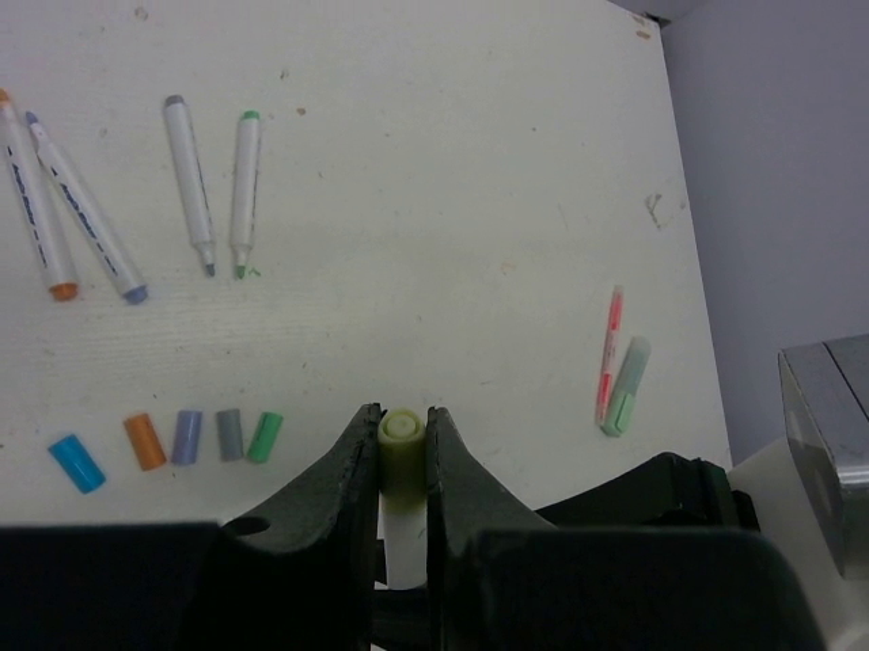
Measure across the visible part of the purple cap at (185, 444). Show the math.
Actual span ~ 3.0 cm
Edge pixels: (183, 464), (190, 411)
Apparent span = sqrt((190 - 183)**2 + (464 - 411)**2) = 53 px
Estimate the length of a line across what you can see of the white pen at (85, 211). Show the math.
Actual span ~ 11.3 cm
Edge pixels: (25, 113), (141, 302)
Apparent span = sqrt((141 - 25)**2 + (302 - 113)**2) = 222 px
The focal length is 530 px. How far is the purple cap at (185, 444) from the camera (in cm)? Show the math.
Distance from the camera = focal length * actual span / apparent span = 530 * 3.0 / 53 = 30.0 cm
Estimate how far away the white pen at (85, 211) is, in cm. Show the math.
Distance from the camera = focal length * actual span / apparent span = 530 * 11.3 / 222 = 27.0 cm
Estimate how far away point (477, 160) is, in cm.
47.6
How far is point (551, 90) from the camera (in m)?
0.554
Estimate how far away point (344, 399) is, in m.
0.371
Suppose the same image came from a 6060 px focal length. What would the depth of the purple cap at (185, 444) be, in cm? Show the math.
Distance from the camera = focal length * actual span / apparent span = 6060 * 3.0 / 53 = 343.0 cm
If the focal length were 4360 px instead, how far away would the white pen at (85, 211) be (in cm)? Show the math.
Distance from the camera = focal length * actual span / apparent span = 4360 * 11.3 / 222 = 221.9 cm
